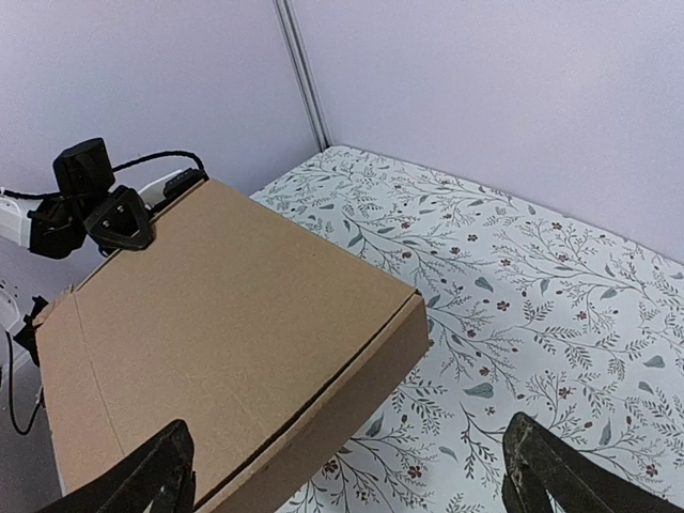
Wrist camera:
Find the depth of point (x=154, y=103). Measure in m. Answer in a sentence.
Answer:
Measured from the camera, point (x=154, y=103) is 0.644 m away.
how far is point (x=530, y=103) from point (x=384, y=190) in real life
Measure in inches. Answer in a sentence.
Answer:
The distance separating point (x=384, y=190) and point (x=530, y=103) is roughly 12.9 in.
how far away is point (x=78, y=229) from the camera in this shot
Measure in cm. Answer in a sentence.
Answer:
From where the picture was taken, point (x=78, y=229) is about 37.0 cm away.
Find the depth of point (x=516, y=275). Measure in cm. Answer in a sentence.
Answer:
The depth of point (x=516, y=275) is 46.9 cm.
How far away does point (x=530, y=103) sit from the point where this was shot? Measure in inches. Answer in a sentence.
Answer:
The distance from the camera to point (x=530, y=103) is 18.6 in.
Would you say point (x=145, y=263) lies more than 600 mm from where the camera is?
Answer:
nope
